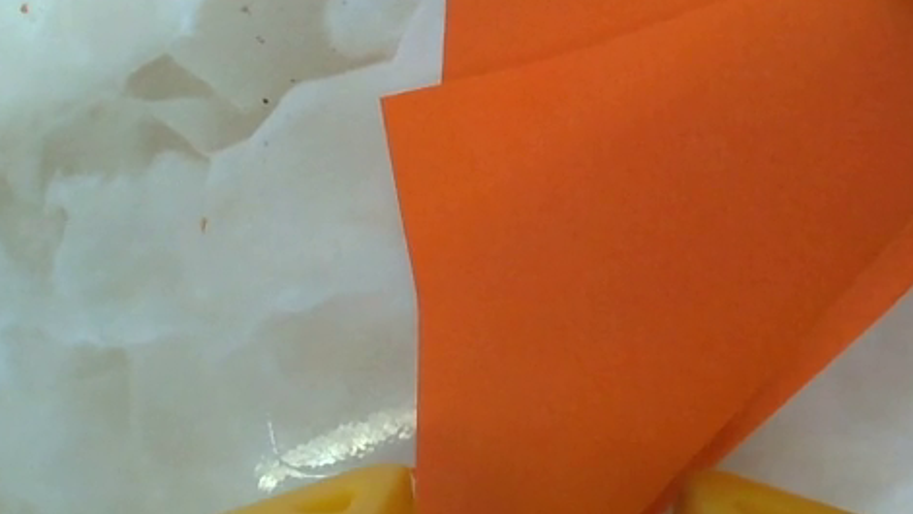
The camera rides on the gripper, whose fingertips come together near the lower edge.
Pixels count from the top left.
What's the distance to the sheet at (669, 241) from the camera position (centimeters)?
10.1 cm

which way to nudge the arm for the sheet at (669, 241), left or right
Right

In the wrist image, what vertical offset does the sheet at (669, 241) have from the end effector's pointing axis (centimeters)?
Up by 2.6 cm

